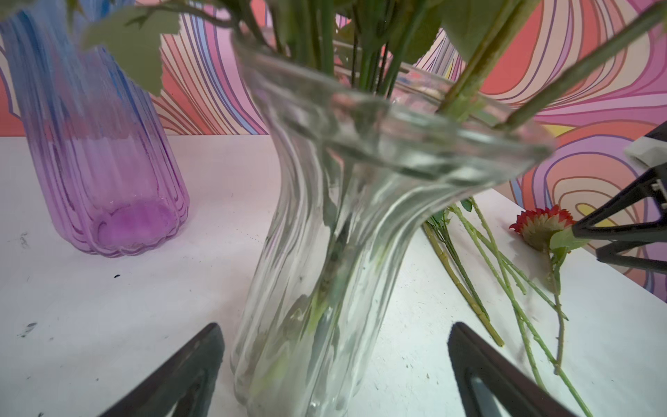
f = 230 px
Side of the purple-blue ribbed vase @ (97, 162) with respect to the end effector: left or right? left
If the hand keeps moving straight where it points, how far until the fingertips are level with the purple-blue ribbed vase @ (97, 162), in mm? 117
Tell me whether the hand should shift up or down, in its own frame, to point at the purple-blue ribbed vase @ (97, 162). up
